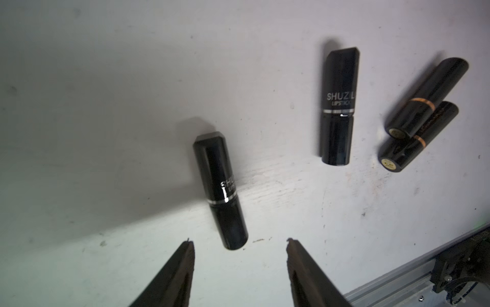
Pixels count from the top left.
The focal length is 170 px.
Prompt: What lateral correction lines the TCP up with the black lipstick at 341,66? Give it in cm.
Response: right 6.5 cm

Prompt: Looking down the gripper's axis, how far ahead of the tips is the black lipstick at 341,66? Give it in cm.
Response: 6.1 cm

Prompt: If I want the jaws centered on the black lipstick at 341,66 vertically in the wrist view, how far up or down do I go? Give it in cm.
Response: up 8.4 cm

